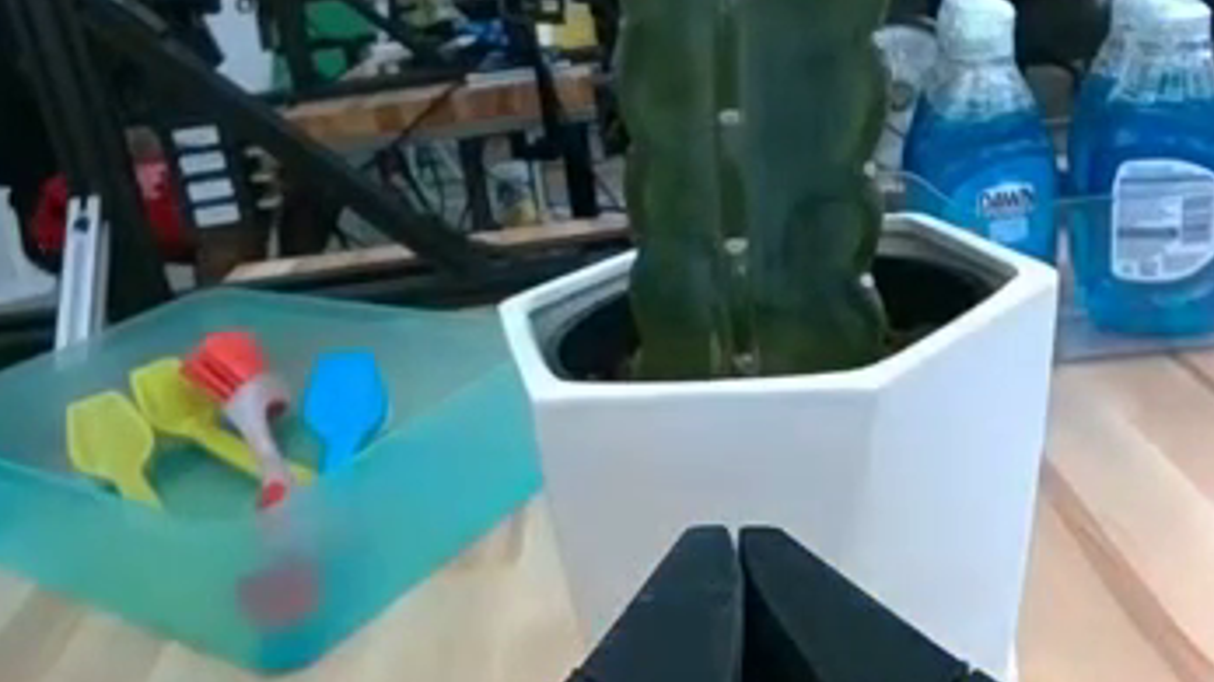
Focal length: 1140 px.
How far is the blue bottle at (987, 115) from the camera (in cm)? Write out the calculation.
Actual size: about 6.0 cm
Endpoints: (916, 112), (1042, 118)
Size in pixels = sqrt((1042 - 916)^2 + (118 - 112)^2) = 126 px
Distance from the camera = focal length * actual size / size in pixels = 1140 * 6.0 / 126 = 54.3 cm
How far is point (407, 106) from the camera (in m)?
1.73
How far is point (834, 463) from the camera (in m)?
0.24
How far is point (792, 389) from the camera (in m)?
0.23
